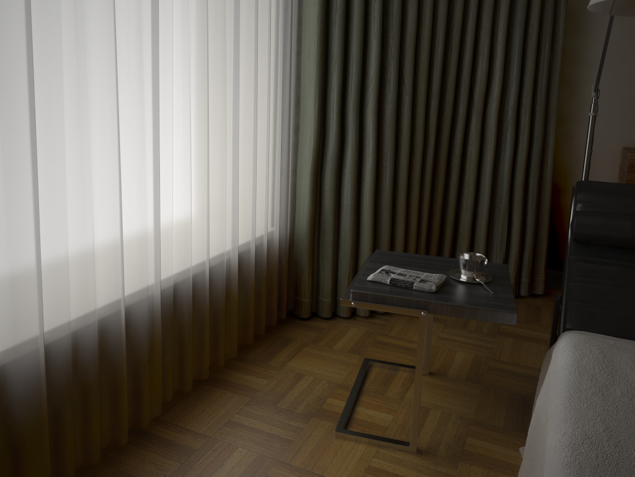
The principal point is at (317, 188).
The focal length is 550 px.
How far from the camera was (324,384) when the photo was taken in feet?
7.18

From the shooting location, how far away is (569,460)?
1170mm

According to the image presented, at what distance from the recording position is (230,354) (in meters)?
2.28

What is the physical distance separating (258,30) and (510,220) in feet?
5.92

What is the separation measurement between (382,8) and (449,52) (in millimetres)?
441

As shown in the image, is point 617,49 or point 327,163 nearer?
point 327,163

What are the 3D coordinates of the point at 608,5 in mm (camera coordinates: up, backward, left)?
(546, -1635, -869)

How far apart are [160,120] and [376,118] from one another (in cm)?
119

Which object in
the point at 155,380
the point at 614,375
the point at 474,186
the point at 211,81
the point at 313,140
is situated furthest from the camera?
the point at 474,186

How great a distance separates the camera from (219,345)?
7.20 ft

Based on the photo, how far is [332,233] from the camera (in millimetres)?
2734

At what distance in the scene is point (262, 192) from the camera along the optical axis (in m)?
2.40

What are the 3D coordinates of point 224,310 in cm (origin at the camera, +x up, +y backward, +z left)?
(-48, -218, 37)

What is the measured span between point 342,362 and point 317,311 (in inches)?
18.5

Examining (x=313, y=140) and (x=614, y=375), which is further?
(x=313, y=140)

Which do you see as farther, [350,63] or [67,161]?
[350,63]

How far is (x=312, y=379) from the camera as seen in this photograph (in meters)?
2.22

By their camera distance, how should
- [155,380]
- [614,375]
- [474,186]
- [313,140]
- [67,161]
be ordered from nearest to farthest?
[614,375] → [67,161] → [155,380] → [313,140] → [474,186]

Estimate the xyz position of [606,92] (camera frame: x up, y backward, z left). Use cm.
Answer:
(56, -316, -167)

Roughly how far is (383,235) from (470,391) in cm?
89

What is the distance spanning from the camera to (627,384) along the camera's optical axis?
4.30 ft

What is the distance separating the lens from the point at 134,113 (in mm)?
1636

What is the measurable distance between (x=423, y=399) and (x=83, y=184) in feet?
4.81
